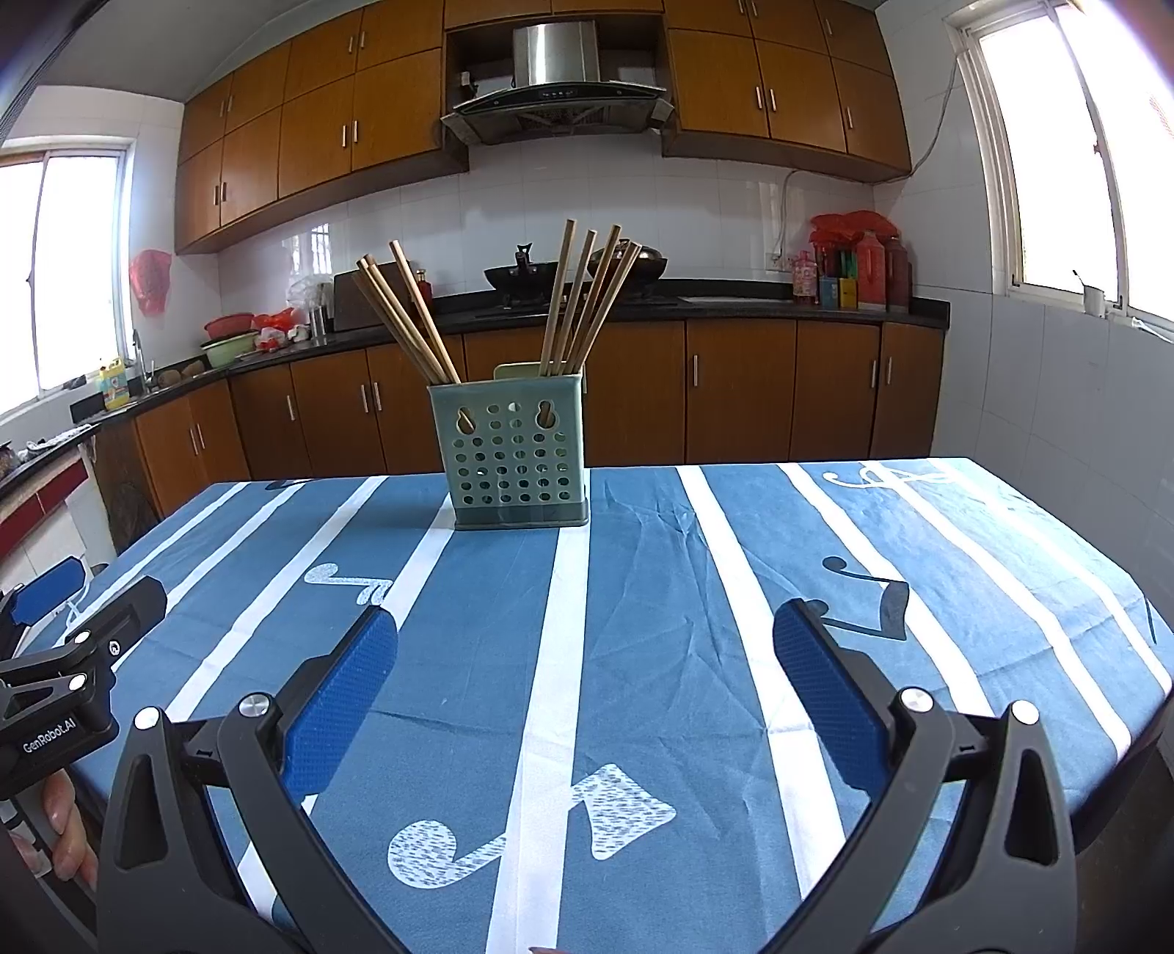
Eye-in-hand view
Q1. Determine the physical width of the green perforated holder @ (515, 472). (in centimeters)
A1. Around 12.7 centimeters, I'd say.

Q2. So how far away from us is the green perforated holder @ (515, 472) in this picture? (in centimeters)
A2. Maybe 40.3 centimeters.

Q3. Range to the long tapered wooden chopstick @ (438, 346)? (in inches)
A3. Its depth is about 13.7 inches.

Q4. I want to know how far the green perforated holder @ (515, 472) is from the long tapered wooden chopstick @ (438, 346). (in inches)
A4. Roughly 5.1 inches in a straight line.

